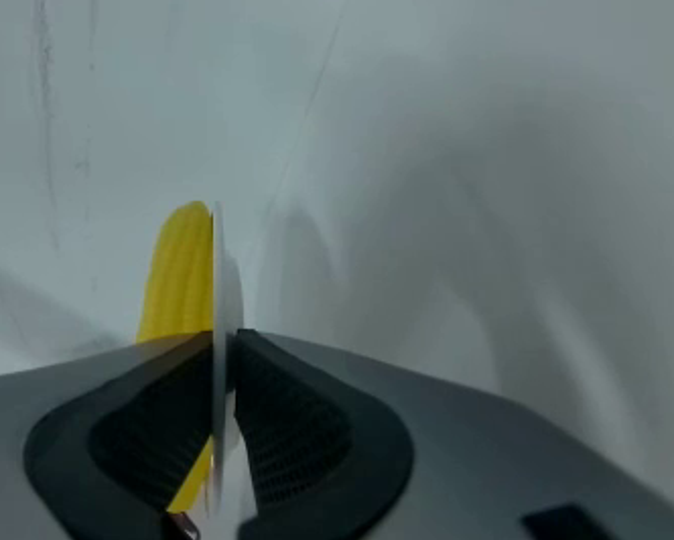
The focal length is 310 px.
Q1. What distance separates the spot at (x=427, y=25) from the camera?
A1. around 10.9 centimetres

Q2. Which of these is closer to the viewer: the spot at (x=74, y=238) or the spot at (x=254, y=72)?
A2. the spot at (x=254, y=72)

Q3. Guess how far the spot at (x=441, y=218) is from the lens.
A3. around 12.2 centimetres

Q4. What distance is the spot at (x=238, y=3) from the camera at?
A4. around 14.0 centimetres

